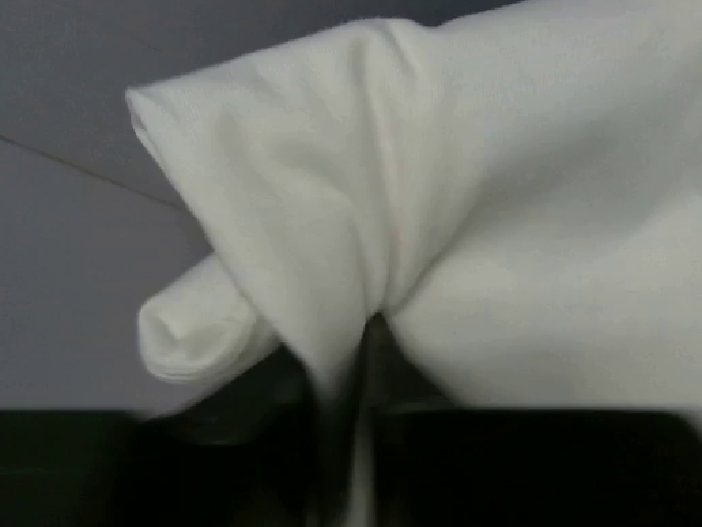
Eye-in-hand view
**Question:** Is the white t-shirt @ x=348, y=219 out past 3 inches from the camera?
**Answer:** yes

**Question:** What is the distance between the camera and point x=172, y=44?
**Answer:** ~8.2 inches

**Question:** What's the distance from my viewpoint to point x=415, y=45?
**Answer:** ~4.5 inches

